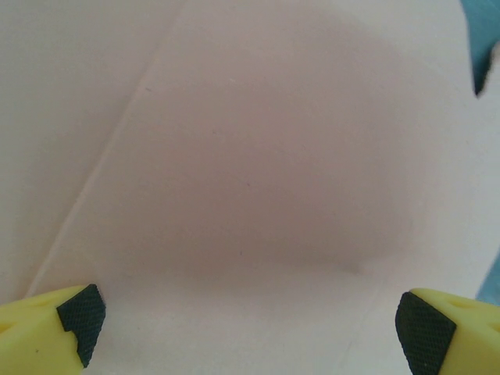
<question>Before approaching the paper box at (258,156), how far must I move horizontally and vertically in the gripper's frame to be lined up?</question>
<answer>right by 0.2 cm / up by 3.7 cm</answer>
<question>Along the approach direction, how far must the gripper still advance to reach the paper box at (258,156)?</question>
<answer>2.7 cm</answer>
